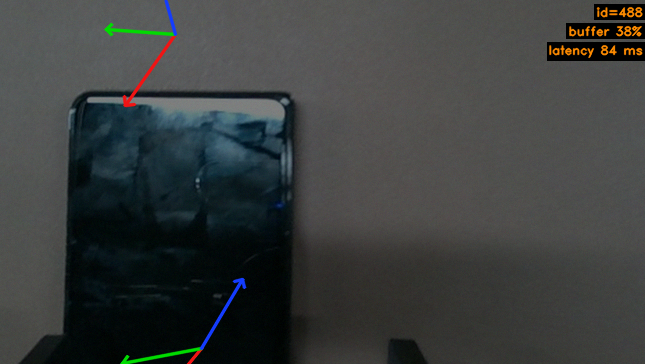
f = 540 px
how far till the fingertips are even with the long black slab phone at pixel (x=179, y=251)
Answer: 0.9 centimeters
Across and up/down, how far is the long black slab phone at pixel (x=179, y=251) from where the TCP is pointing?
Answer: 1.8 centimeters to the left, then 2.9 centimeters up
